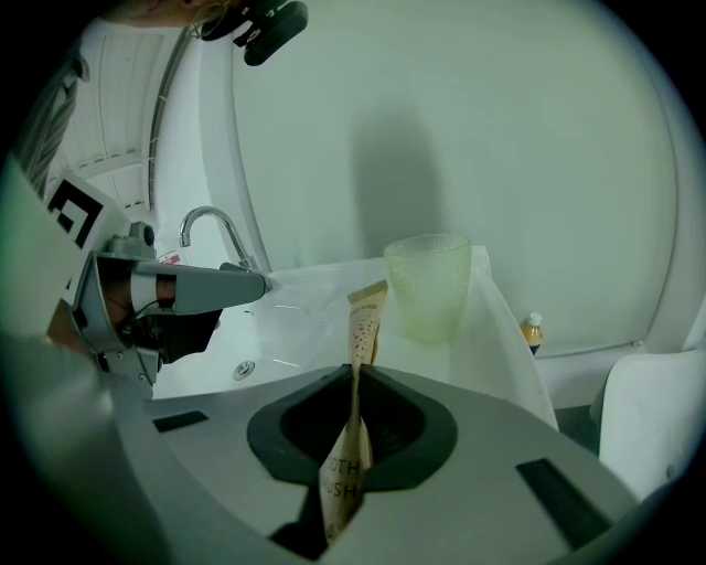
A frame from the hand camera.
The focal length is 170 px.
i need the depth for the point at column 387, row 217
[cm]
38.7
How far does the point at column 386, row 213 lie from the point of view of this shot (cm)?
38.4
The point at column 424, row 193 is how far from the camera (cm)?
32.7
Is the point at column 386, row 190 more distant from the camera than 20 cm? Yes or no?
yes
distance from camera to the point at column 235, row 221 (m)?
0.556
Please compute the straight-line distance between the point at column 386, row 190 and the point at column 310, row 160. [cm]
24.5
